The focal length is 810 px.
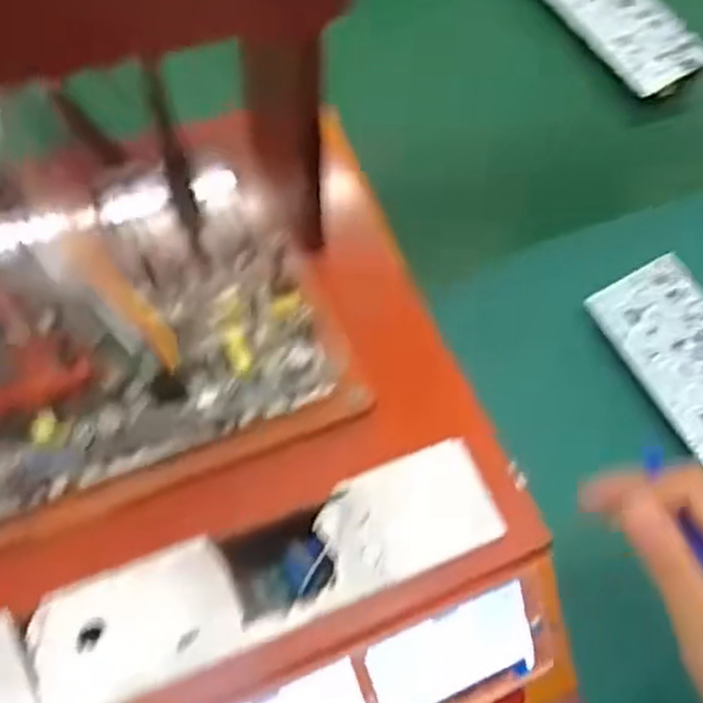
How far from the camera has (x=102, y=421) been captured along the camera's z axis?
333mm

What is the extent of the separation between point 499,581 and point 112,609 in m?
0.16

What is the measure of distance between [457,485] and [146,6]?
215 mm

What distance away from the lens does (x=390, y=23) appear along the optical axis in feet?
2.45

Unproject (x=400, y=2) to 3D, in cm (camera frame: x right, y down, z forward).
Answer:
(4.7, -30.6, 74.8)

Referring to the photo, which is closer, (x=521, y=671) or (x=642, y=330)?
(x=521, y=671)

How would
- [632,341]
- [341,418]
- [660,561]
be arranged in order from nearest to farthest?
[660,561] → [341,418] → [632,341]

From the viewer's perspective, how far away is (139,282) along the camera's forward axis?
348mm

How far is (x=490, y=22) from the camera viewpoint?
722mm

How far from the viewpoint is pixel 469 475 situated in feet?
1.17

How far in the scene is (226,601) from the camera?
32.9 cm

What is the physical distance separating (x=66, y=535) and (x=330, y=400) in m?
0.12

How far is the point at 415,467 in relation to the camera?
0.36 metres

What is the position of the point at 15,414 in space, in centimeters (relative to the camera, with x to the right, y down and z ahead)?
(-12.7, 2.5, 32.6)

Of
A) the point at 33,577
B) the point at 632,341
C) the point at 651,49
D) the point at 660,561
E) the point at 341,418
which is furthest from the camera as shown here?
the point at 651,49

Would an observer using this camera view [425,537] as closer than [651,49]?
Yes

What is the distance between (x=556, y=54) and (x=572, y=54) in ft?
0.05

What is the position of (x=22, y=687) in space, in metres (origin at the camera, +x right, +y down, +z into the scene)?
(-0.124, 0.129, 0.314)

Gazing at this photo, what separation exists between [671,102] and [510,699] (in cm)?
47.4

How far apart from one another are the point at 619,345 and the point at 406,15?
412 mm

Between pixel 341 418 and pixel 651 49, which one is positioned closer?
pixel 341 418

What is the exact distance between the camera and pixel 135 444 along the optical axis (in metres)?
0.35

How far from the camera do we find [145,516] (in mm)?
356
